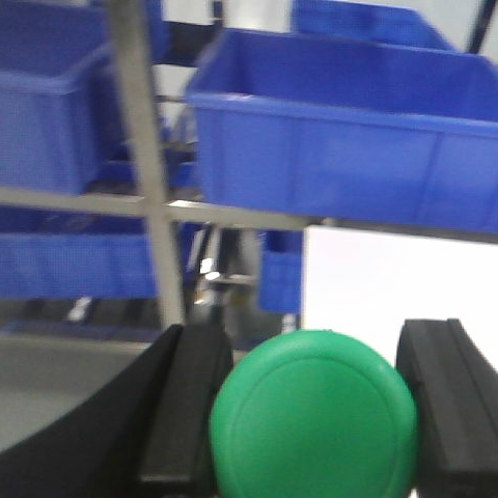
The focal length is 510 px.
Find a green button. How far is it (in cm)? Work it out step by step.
Location: (314, 414)
Opposite edges: (212, 413), (416, 413)
Apparent span = 416 - 212 = 204 px
Actual span: about 3.7 cm
Distance from the camera = focal length * actual span / apparent span = 510 * 3.7 / 204 = 9.2 cm
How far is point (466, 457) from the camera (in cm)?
8.0
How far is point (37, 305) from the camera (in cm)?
127.1
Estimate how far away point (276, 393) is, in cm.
9.3
